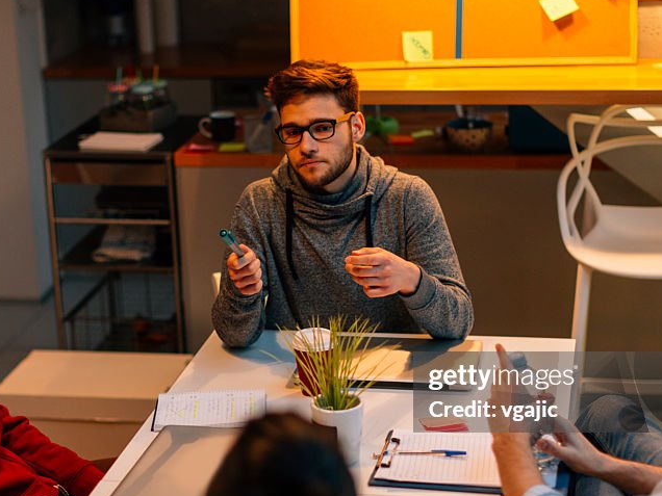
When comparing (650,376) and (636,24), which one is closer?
(636,24)

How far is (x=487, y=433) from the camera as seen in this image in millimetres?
1882

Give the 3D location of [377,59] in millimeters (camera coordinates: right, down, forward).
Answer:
(133, -544, 3107)

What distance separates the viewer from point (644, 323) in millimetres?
3686

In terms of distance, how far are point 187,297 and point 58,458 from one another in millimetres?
1773

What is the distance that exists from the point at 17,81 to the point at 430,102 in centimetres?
232

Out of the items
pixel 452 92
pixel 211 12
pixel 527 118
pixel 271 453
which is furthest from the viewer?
pixel 211 12

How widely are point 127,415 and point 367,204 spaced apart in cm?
119

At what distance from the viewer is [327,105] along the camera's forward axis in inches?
93.2

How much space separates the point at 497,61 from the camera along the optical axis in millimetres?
3079

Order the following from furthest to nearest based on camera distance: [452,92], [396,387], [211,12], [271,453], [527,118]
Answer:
[211,12], [527,118], [452,92], [396,387], [271,453]

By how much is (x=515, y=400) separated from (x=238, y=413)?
1.71ft

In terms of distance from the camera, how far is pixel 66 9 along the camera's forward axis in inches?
208

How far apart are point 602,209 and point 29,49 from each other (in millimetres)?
2703

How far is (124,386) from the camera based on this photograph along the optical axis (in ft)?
10.8

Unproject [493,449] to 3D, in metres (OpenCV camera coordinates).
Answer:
(0.25, 0.31, 1.65)

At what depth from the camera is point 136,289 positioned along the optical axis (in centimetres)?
504

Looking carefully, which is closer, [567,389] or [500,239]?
[567,389]

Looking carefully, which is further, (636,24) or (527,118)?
(527,118)

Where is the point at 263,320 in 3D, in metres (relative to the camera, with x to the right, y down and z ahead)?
(-0.15, 0.16, 2.37)

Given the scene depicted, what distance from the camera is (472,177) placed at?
3621 mm

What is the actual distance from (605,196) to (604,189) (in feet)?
0.07

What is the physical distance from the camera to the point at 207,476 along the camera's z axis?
5.63 ft
